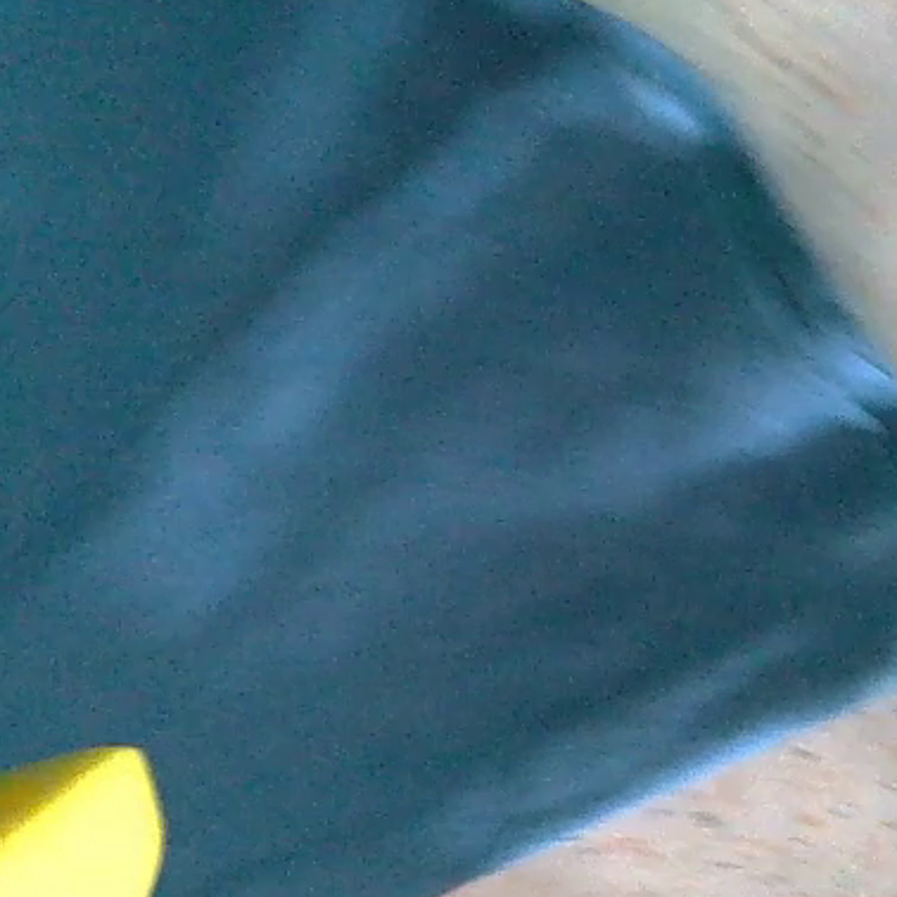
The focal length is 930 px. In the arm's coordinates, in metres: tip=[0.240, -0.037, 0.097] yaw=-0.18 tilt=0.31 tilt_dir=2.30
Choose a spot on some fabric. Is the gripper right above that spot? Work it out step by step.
Fabric: at (338, 402)
Where the gripper would land: (675, 519)
Error right in the image ≈ -0.065 m
Error up in the image ≈ 0.020 m
Image right, in the arm's axes = (cos(yaw), sin(yaw)) = (cos(-0.18), sin(-0.18)) = (0.984, -0.179)
Image up, in the arm's axes = (-sin(yaw), cos(yaw)) = (0.179, 0.984)
Move = error right * image right + error up * image up = -0.065 * (0.984, -0.179) + 0.020 * (0.179, 0.984) = (-0.060, 0.031) m
Goal = tip + move = (0.240, -0.037) + (-0.060, 0.031) = (0.180, -0.006) m
Distance to move = sqrt((-0.060)^2 + 0.031^2) = 0.068 m
Lined up (within 0.02 m)? 0.068 >= 0.02, so no
